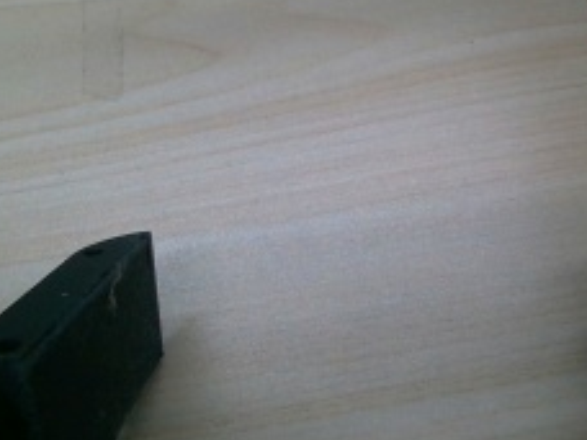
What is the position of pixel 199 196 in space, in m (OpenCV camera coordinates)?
(-0.019, -0.005, 0.118)

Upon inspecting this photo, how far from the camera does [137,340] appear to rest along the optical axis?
83 millimetres

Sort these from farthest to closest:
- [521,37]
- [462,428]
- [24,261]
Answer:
[521,37] → [24,261] → [462,428]

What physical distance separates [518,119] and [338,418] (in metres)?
0.076

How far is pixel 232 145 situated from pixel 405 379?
2.42 inches

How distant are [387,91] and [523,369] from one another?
68 millimetres

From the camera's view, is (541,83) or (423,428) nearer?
(423,428)

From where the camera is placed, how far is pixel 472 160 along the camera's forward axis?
0.386 feet

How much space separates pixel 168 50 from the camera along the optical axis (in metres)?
0.139

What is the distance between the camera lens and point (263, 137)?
12.4cm

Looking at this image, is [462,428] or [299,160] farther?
[299,160]

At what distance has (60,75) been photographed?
138 millimetres

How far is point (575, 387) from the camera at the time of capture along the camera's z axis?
0.306 ft

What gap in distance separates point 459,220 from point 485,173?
13mm

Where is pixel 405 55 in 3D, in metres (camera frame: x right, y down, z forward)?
(0.027, -0.040, 0.133)

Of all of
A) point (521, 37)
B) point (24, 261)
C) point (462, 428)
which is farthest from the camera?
point (521, 37)

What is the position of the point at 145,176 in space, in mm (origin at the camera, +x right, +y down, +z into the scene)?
(-31, -9, 122)

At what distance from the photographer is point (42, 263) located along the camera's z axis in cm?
11.2

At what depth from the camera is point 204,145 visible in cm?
12.5

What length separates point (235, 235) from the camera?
11.3 cm

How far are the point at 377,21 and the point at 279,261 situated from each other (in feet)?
0.226

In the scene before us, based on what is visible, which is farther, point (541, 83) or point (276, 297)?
point (541, 83)

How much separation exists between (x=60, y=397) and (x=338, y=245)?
59 mm
